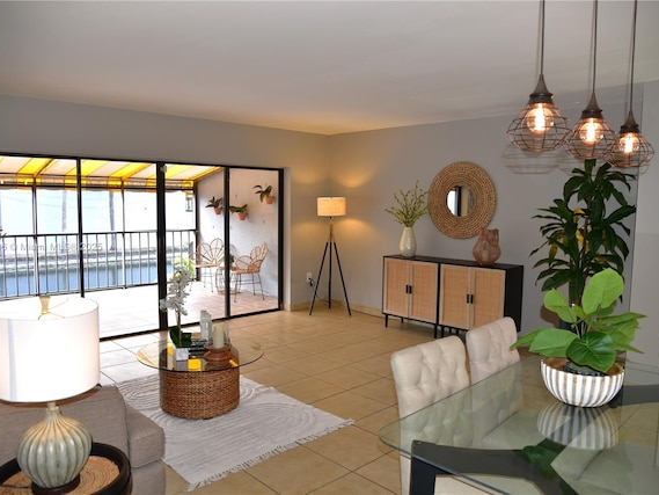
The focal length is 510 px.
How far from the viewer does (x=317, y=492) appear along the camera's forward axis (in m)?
2.90

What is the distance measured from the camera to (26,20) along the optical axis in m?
2.78

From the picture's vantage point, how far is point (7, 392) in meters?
1.64

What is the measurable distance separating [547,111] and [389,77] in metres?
1.92

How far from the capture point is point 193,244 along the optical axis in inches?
278

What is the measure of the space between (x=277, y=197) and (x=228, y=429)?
14.2 ft

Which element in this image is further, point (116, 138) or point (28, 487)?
point (116, 138)

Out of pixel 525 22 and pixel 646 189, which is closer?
pixel 525 22

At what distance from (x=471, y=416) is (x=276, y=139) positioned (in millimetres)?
5514

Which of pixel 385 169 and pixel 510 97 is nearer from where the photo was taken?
pixel 510 97

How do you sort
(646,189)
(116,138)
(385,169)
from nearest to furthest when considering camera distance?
(646,189) → (116,138) → (385,169)

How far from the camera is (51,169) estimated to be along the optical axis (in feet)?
17.9

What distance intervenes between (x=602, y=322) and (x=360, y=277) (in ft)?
17.6

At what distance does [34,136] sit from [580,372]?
520 centimetres

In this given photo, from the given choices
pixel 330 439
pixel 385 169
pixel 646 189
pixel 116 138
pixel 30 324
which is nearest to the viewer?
pixel 30 324

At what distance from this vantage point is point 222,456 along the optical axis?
3.26 m

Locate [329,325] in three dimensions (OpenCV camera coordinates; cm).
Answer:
(0, 103, 673)

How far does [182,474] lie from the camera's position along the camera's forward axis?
3.04 m

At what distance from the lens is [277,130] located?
7102mm

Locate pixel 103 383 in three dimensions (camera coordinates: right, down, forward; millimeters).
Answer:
(-2016, 1209, 4495)

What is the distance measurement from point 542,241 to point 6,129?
5630 millimetres

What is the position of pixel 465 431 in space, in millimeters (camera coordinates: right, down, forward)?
(566, 770, 2121)

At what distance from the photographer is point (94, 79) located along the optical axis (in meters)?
4.16
